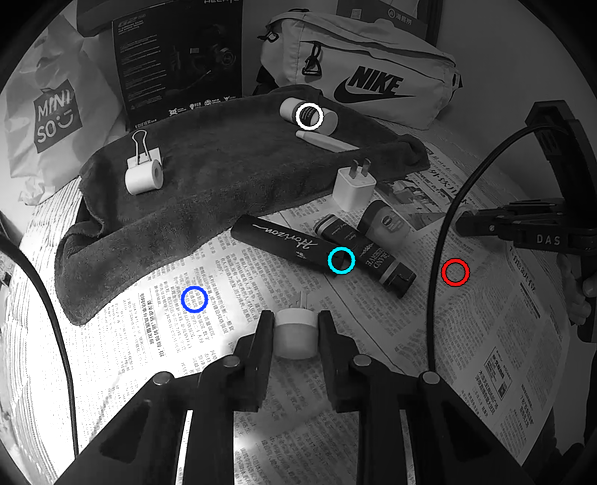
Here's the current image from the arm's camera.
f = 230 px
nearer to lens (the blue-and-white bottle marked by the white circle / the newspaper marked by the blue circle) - the newspaper
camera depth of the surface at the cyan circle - 5.7 in
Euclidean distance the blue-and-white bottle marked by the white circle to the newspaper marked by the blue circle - 9.4 in
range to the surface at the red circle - 6.0 in
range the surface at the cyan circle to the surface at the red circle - 4.0 in
